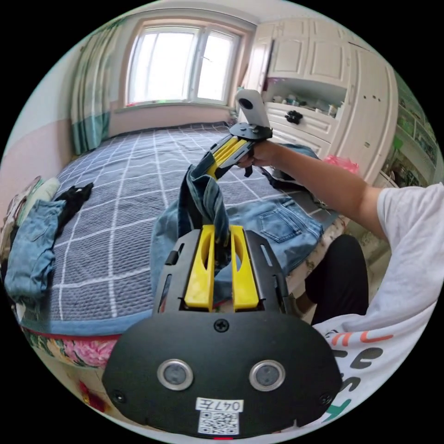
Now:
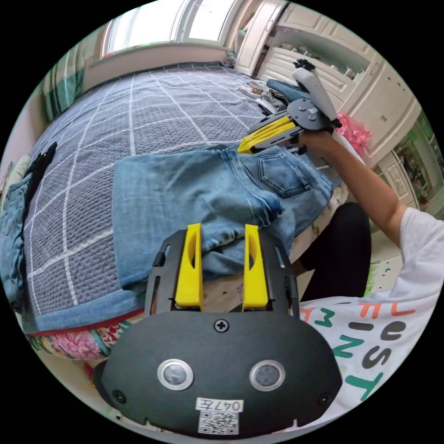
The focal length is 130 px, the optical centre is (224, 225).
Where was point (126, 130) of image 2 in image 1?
[159, 191]
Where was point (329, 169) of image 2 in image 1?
[322, 212]
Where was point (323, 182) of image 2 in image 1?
[312, 225]
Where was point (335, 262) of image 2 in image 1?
[332, 289]
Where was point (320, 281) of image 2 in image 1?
[322, 308]
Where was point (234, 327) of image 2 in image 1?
on the gripper
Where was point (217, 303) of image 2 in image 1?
hidden
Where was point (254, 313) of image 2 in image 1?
on the gripper
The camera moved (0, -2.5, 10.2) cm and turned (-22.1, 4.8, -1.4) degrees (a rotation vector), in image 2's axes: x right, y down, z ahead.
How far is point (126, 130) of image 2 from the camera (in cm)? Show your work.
In image 1: (159, 191)
Lens distortion: too large to triangulate
Depth by eye ≈ 24.4 cm
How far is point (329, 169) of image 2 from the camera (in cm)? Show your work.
In image 1: (322, 212)
Lens distortion: too large to triangulate
Depth by eye ≈ 42.4 cm
